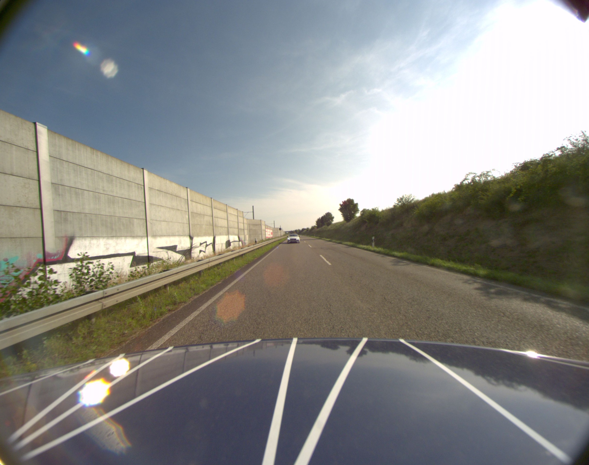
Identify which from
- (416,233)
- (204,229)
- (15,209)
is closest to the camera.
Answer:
(15,209)

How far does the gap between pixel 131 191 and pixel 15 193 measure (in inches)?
190

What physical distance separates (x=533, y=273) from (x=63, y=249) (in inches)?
674

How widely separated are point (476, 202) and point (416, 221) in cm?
646

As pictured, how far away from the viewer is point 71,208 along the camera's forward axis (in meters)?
8.28

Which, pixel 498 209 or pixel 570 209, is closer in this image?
pixel 570 209

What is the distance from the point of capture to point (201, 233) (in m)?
19.4

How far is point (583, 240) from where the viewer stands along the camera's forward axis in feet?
23.2

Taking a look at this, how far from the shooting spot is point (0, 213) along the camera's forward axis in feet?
20.6

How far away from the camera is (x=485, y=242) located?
1023cm

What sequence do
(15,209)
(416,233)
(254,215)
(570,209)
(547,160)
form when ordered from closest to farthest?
(15,209), (570,209), (547,160), (416,233), (254,215)

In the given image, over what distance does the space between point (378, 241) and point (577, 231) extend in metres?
14.6

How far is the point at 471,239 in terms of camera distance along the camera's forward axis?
11358 millimetres

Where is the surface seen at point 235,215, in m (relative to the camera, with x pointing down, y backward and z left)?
(-2.89, -30.75, 8.95)

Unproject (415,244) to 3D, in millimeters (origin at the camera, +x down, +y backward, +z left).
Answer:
(695, -15475, -9003)

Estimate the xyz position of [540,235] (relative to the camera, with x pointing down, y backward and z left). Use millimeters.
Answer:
(34, -8338, -9848)

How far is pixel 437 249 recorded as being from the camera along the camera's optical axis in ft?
41.7

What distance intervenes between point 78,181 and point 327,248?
51.8ft

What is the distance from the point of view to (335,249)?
17.3m

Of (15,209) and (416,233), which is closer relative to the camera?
(15,209)

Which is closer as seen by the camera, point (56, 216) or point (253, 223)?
point (56, 216)

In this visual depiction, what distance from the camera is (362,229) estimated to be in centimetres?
3269

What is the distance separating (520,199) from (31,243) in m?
19.0
